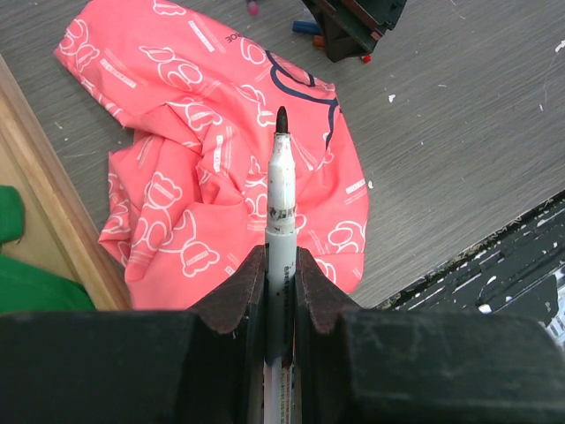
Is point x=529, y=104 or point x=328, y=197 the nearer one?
point x=328, y=197
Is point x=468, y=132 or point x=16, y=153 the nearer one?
point x=16, y=153
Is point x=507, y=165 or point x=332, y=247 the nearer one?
point x=332, y=247
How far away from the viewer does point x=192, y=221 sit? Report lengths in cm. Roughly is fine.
~28 centimeters
